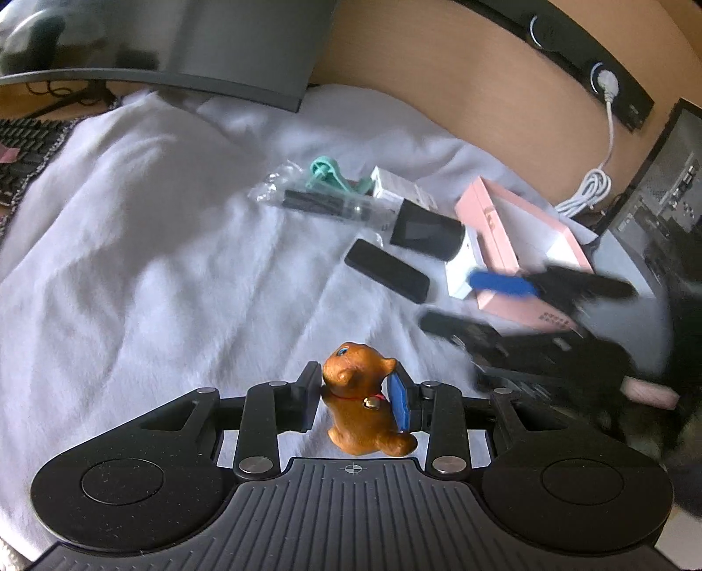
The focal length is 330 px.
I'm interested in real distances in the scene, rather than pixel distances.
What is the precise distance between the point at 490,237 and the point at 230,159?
30.2 cm

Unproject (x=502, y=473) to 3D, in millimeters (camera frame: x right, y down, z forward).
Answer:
(31, 38, 55)

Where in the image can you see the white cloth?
[153,245]

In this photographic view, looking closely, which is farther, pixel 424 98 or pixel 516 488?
pixel 424 98

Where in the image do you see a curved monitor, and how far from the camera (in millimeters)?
(184, 44), 251 millimeters

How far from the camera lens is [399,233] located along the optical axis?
0.34 m

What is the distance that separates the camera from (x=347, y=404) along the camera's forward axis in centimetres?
12.2

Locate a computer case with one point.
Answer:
[658,197]

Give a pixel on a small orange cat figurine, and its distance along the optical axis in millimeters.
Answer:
[361, 402], 122 millimeters

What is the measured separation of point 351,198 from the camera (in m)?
0.32

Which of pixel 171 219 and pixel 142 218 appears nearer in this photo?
pixel 142 218

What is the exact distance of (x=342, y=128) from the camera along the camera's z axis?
1.231 feet

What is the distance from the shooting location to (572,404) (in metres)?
0.14

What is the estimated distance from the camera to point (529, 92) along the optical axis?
14.91 inches

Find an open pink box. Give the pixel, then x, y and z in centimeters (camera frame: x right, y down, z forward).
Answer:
(518, 232), at (26.5, -9.5, 46.5)

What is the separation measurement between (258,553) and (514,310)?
0.34m

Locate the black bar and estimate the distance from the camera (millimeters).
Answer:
(386, 270), 305 millimeters

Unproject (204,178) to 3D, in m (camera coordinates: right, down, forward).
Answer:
(-0.143, -0.111, 0.283)

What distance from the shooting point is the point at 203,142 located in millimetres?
297

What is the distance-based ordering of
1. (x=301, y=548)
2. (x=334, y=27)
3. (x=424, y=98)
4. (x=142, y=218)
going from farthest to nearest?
(x=424, y=98) → (x=334, y=27) → (x=142, y=218) → (x=301, y=548)

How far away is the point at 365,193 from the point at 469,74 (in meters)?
0.26

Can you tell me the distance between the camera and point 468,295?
33.3 cm

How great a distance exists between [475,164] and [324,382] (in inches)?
16.77
